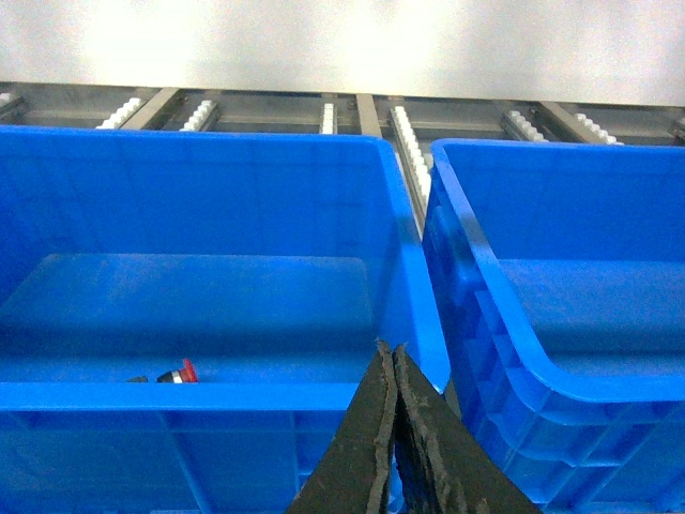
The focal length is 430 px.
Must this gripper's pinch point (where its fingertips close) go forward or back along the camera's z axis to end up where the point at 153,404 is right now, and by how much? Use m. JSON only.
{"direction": "forward", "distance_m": 0.092}

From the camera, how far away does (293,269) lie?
522 millimetres

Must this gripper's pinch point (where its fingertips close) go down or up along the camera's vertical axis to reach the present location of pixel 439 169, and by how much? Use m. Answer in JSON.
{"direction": "up", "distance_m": 0.115}

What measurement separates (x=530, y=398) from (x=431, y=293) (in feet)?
0.265

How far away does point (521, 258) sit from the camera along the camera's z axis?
1.832 ft

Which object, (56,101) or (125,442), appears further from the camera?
(56,101)

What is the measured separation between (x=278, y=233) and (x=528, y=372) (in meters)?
0.353

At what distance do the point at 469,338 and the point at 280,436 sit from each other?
168mm

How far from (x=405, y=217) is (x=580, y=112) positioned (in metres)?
0.950

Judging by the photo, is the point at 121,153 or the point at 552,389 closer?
the point at 552,389

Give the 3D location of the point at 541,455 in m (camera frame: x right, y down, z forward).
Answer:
(0.115, 0.115, 0.259)

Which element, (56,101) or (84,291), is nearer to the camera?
(84,291)

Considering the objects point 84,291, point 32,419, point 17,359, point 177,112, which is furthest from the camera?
point 177,112

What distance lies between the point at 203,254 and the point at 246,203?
9.5 cm

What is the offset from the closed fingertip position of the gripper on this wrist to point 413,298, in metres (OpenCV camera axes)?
(0.030, -0.003, 0.164)

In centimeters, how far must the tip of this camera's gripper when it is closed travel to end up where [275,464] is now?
17.4

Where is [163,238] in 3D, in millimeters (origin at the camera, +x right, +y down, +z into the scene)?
(-225, -33, 513)

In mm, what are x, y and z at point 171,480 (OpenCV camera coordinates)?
(-106, 127, 253)

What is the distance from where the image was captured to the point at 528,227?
52.8cm

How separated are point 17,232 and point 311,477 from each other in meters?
0.556

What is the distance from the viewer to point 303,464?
24.2 centimetres

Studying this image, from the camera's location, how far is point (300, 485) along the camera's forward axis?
260 millimetres

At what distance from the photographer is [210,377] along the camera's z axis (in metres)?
0.410

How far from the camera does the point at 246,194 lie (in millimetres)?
481

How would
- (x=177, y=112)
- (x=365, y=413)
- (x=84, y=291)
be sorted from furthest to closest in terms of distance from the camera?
(x=177, y=112) > (x=84, y=291) > (x=365, y=413)

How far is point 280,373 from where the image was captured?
417 mm

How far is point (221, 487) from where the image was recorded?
0.858ft
